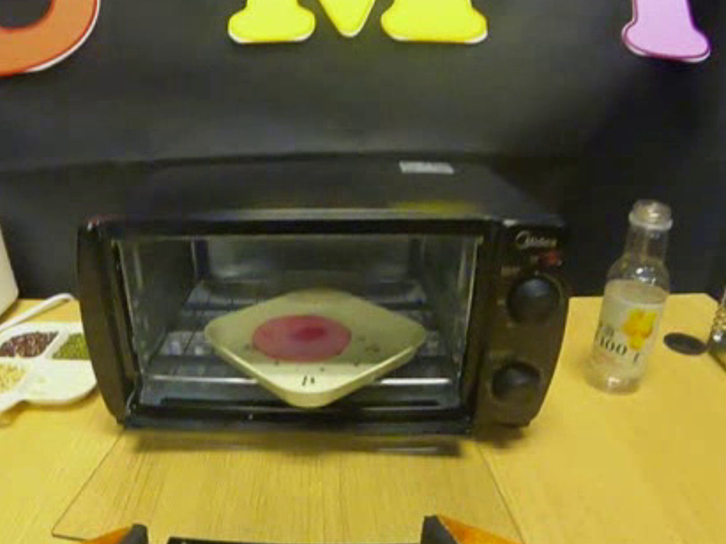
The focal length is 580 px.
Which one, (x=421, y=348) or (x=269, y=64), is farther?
(x=269, y=64)

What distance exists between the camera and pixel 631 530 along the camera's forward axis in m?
0.312

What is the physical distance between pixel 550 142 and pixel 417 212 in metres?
0.456

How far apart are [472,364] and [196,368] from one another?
21.1 centimetres

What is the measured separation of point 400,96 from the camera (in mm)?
686

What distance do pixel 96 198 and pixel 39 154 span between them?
0.106m

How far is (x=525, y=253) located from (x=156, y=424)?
11.83 inches

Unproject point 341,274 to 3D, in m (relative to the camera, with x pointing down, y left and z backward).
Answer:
(0.003, 0.021, -0.567)

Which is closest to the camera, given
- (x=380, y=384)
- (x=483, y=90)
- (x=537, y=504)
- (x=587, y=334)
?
(x=537, y=504)

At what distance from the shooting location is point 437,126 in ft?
2.302

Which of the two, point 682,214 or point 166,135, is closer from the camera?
point 166,135

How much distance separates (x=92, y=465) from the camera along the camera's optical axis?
1.180 feet

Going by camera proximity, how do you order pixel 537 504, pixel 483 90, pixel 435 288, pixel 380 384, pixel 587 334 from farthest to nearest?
1. pixel 483 90
2. pixel 587 334
3. pixel 435 288
4. pixel 380 384
5. pixel 537 504

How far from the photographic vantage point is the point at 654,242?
43.4cm

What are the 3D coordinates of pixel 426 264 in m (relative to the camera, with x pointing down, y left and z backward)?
(-0.009, -0.060, -0.523)

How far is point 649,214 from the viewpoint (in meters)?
0.433

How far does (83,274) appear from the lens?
34.3 cm

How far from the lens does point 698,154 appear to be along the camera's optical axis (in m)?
0.742

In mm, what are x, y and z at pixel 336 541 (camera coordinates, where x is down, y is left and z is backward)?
(187, 12, -311)

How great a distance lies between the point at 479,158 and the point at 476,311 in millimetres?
405

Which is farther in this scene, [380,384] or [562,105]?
[562,105]

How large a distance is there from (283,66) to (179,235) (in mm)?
416

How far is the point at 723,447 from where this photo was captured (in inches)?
15.32
